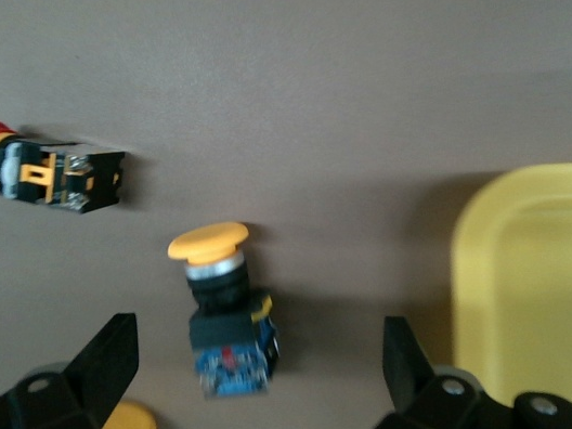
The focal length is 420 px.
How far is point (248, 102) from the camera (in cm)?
21.3
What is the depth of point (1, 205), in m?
0.243
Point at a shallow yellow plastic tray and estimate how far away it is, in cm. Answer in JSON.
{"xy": [550, 293], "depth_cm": 19.4}
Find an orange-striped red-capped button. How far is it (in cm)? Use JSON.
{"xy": [37, 167], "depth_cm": 19.8}
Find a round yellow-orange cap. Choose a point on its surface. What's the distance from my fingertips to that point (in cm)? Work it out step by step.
Where the fingertips would meet: at (265, 326), depth ≈ 16.4 cm
Round yellow-orange cap: at (210, 242), depth ≈ 19.4 cm
Forward = object depth - fingertip depth = 19.4 - 16.4 = 3.0 cm
Right of the fingertips ≈ -2.7 cm
Down from the fingertips ≈ -2.8 cm
Straight-line distance = sqrt(forward^2 + right^2 + down^2) = sqrt(3.0^2 + (-2.7)^2 + (-2.8)^2) = 4.9 cm
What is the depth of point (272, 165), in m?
0.214
